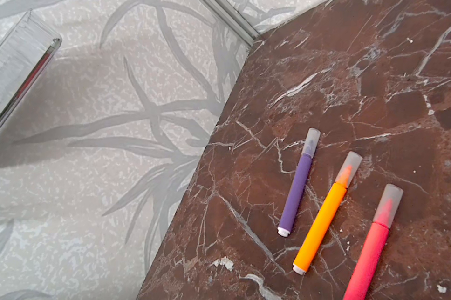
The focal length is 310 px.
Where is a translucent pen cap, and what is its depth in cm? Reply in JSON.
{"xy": [352, 162], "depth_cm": 34.3}
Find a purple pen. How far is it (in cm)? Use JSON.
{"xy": [303, 170], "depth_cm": 39.6}
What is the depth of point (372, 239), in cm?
28.1
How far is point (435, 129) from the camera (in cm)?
29.9
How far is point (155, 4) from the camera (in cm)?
67.7
